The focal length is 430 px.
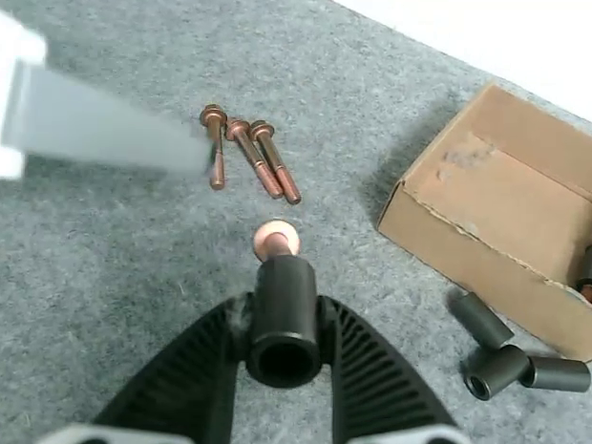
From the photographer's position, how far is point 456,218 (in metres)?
0.316

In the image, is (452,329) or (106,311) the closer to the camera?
(106,311)

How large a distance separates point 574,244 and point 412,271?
0.136 metres

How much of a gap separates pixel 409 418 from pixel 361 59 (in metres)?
0.410

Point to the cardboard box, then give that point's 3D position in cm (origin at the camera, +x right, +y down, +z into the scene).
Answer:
[469,209], at (13.1, -0.9, 32.4)

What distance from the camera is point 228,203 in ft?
0.979

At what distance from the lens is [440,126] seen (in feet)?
1.265

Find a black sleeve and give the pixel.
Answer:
(282, 292)

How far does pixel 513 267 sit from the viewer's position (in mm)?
243

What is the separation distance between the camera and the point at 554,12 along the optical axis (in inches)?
15.27

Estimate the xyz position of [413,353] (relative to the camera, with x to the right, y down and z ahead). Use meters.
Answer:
(0.069, 0.077, 0.249)

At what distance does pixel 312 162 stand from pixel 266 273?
21.5 cm

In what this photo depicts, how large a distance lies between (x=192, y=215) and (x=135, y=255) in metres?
0.045

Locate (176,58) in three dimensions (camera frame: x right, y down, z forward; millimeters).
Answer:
(-108, -147, 392)

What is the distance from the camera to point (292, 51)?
427mm

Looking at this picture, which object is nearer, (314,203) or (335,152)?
(314,203)

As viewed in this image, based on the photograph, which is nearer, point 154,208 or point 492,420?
point 492,420

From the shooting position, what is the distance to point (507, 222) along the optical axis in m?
0.321

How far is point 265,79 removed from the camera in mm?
392
